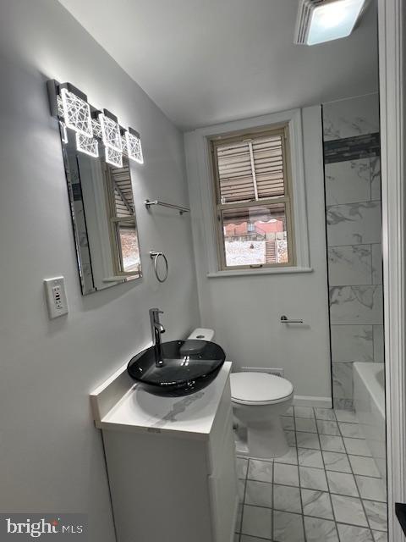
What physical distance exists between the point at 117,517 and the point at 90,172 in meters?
1.50

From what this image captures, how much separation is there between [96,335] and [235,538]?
48.8 inches

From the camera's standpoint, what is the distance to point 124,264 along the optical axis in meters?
1.39

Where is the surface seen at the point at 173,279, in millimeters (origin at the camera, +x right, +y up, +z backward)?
(-208, -63, -1978)

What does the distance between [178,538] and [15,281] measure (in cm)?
117

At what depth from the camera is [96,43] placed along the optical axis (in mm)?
1265

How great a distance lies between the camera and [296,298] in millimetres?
2303

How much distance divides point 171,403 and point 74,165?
1.07m

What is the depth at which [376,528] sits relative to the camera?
4.52 ft

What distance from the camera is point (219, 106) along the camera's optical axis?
77.8 inches

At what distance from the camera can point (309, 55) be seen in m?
1.49

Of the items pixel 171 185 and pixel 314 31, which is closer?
pixel 314 31

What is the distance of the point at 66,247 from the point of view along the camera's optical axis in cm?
103

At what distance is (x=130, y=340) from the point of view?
1405 mm

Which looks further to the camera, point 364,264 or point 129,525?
point 364,264

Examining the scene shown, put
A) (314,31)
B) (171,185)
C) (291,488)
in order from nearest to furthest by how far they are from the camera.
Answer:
(314,31), (291,488), (171,185)

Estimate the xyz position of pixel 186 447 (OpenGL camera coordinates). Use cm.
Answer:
(-6, -67, -105)

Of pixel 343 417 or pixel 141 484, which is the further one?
pixel 343 417

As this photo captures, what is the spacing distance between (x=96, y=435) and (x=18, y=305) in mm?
663

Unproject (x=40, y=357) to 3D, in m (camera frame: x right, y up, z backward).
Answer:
(-0.52, -0.28, -0.88)

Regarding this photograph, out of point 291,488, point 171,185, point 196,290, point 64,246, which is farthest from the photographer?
point 196,290

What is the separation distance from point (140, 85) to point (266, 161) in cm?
114

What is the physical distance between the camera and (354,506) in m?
1.49
